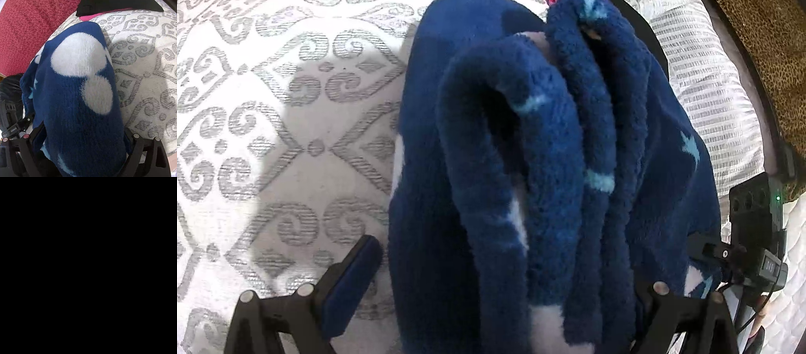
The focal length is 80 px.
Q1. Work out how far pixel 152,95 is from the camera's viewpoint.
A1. 3.4 inches

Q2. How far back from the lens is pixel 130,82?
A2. 4.4 inches

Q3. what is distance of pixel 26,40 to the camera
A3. 14.0 inches

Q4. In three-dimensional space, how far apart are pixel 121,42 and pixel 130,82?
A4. 3.2 inches

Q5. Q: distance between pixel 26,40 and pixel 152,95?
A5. 24.9 inches

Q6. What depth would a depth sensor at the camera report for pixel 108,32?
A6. 6.5 inches

